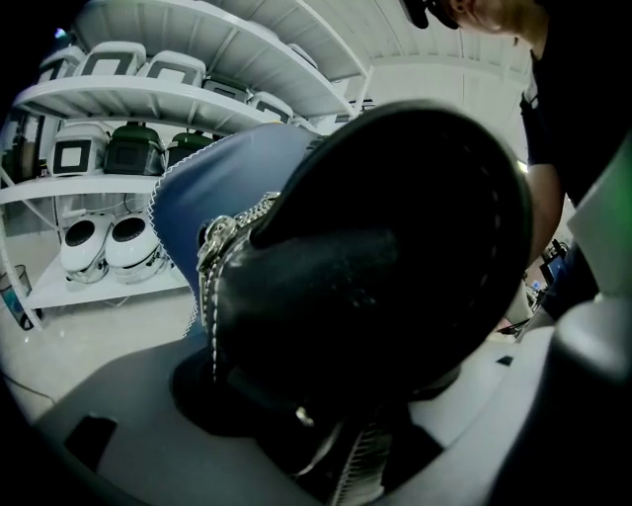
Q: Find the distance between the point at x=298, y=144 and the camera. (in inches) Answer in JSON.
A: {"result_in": 9}
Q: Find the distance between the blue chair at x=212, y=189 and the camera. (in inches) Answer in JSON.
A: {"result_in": 7}
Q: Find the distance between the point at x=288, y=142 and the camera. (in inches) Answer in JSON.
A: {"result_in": 9}
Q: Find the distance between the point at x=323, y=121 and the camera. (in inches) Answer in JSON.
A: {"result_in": 47}
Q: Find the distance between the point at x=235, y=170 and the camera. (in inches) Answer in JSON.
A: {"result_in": 7}
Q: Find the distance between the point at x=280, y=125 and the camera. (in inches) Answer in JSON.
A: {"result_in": 9}
